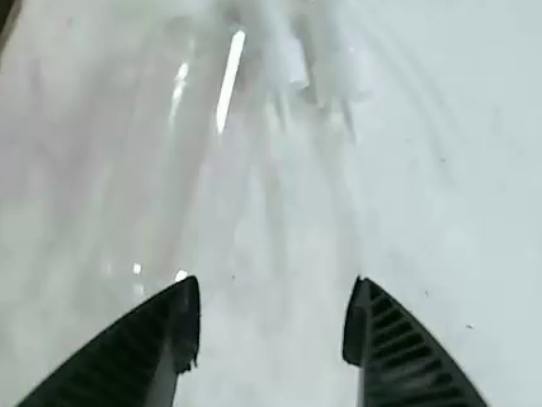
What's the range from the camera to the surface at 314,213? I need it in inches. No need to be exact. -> 10 inches or so.
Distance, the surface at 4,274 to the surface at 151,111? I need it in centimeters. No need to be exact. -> Estimated: 8 centimeters.
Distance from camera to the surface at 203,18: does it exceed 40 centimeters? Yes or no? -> no
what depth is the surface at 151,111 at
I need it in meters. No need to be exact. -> The depth is 0.22 meters.
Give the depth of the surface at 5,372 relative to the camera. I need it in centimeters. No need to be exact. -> Around 18 centimeters.
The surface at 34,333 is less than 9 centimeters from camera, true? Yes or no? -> no
